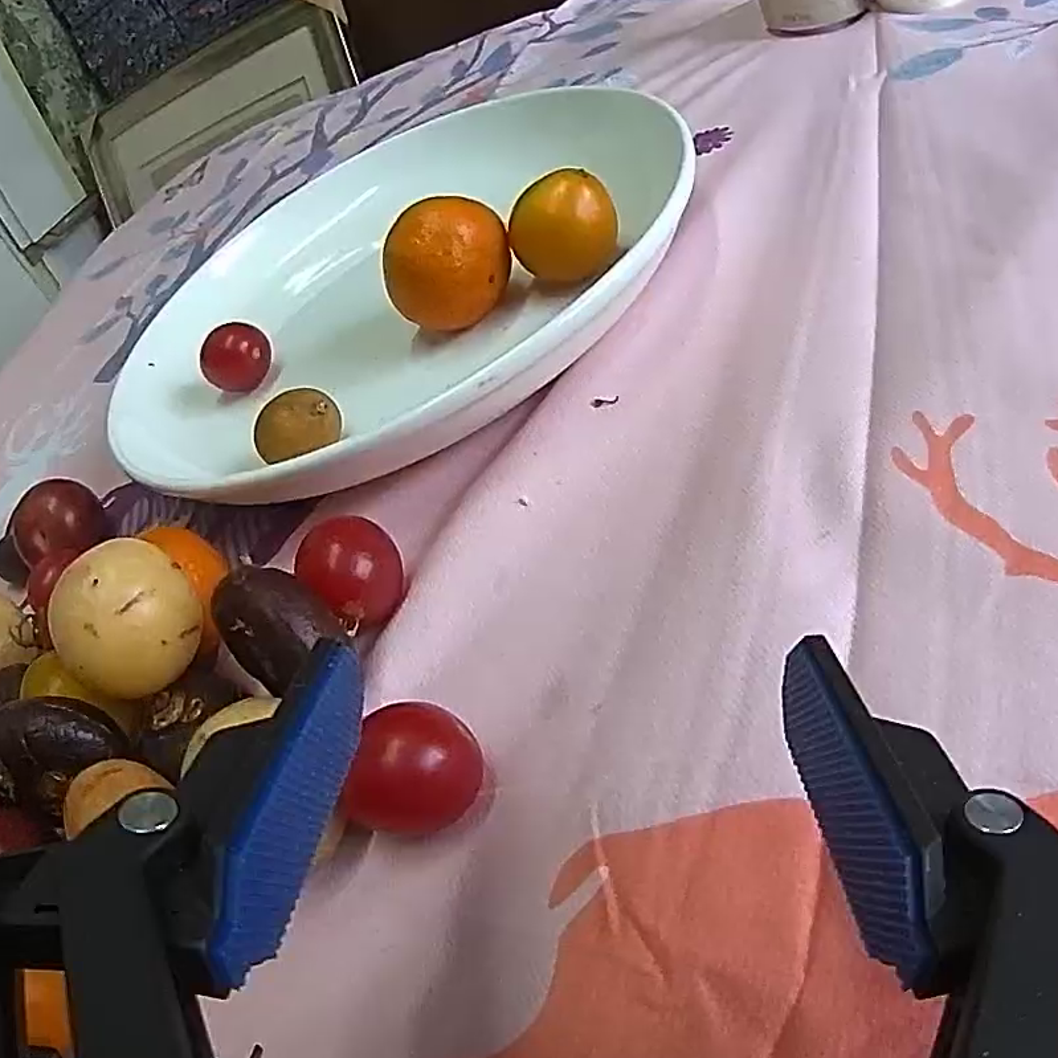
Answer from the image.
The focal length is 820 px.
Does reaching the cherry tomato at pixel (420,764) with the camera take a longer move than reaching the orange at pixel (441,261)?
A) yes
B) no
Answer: B
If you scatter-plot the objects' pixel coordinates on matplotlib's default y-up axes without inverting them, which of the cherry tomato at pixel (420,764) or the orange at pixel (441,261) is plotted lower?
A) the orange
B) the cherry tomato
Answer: A
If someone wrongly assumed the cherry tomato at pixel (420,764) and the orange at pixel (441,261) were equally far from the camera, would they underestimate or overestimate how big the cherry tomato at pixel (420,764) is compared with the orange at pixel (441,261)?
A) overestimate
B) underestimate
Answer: A
